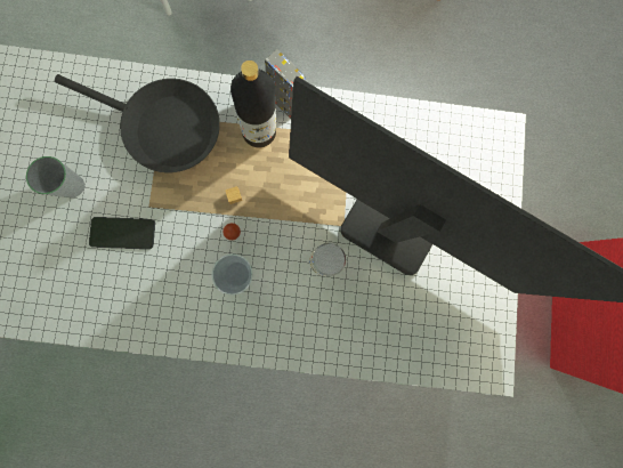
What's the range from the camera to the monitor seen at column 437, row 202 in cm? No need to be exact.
Roughly 66 cm.
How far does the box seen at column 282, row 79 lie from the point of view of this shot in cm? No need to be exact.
Roughly 84 cm.
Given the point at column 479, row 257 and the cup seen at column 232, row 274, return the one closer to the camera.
The point at column 479, row 257.
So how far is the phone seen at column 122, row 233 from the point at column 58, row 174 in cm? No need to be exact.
Roughly 21 cm.
